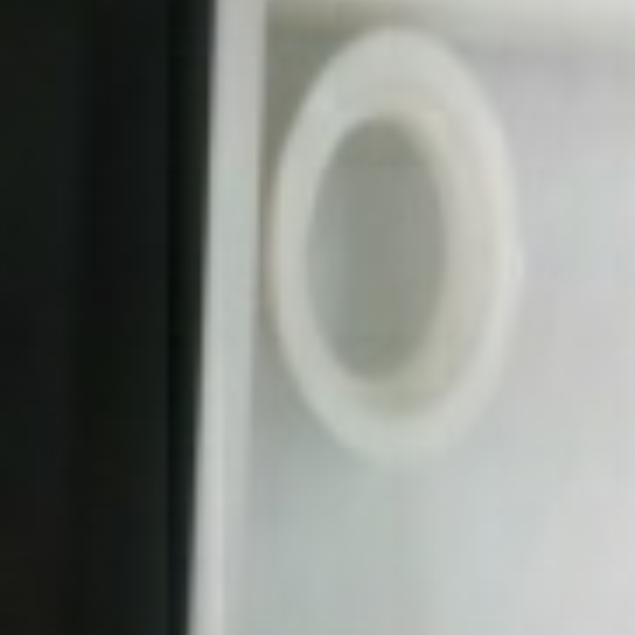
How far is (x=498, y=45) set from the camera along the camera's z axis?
178 millimetres

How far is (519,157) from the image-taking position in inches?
7.05

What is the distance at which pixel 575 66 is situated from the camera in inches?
7.08

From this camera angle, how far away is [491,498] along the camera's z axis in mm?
179

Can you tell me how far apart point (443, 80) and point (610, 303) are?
0.127 feet

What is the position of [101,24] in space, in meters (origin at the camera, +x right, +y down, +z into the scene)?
(-0.034, -0.026, 0.173)

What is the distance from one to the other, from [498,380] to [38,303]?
7.3 centimetres

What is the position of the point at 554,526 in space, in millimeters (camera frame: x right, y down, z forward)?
(37, 18, 180)

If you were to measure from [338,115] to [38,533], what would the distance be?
0.197 feet

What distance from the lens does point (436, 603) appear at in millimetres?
178

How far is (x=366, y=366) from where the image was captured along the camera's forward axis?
17.6 cm

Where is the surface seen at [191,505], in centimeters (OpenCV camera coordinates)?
(-2.0, 1.7, 17.4)

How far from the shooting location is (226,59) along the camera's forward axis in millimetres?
169

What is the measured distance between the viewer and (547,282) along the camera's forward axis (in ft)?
0.589

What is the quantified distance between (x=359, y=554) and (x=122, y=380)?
4.1 centimetres

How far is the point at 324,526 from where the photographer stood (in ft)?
0.577

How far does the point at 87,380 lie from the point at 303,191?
39mm

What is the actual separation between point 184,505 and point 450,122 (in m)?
0.053
